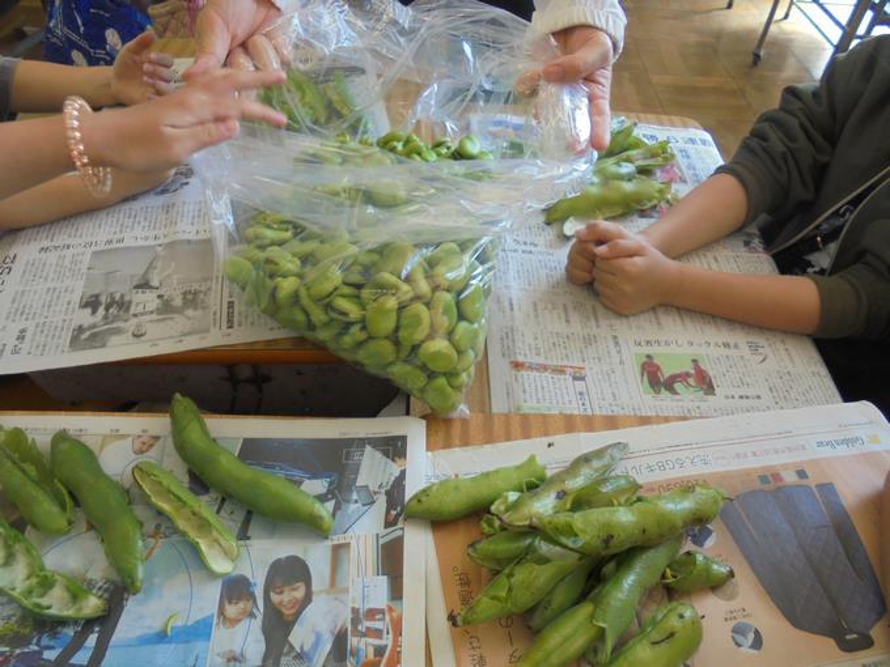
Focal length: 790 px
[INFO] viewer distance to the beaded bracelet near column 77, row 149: 68.0 cm
